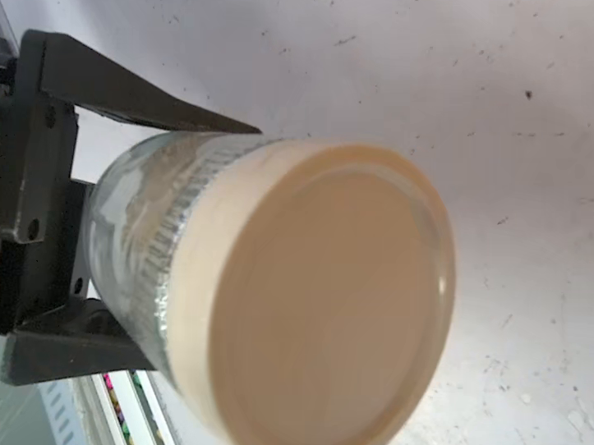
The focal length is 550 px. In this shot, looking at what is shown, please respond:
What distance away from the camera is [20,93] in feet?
0.62

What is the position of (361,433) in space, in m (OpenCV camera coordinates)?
(0.016, 0.051, 0.143)

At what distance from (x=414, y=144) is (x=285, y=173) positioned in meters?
0.16

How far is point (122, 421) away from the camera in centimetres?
39.0

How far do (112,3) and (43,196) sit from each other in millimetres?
275

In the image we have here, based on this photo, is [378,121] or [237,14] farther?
[237,14]

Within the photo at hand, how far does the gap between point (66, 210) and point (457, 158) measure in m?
0.17

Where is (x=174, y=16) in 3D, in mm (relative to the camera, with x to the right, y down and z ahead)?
(-86, -132, 380)

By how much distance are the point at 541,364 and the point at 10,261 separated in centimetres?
21.4

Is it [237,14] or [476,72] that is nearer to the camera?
[476,72]

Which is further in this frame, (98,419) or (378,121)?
(98,419)

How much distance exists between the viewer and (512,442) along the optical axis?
23.4 centimetres

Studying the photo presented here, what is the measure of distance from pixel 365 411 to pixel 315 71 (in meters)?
0.20

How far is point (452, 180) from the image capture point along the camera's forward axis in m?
0.26

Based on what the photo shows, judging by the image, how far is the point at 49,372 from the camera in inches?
7.72

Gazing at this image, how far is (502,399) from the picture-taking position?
0.779ft

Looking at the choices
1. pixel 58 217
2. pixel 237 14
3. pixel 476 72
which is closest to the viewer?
pixel 58 217

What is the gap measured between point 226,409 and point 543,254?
16.4 cm

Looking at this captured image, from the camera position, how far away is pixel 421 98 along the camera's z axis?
0.880 feet

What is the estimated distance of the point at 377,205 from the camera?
0.452 ft

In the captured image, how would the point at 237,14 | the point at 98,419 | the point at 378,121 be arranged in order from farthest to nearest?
the point at 98,419 > the point at 237,14 > the point at 378,121

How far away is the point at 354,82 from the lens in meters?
0.29

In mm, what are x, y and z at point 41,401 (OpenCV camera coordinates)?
(-220, 144, 450)
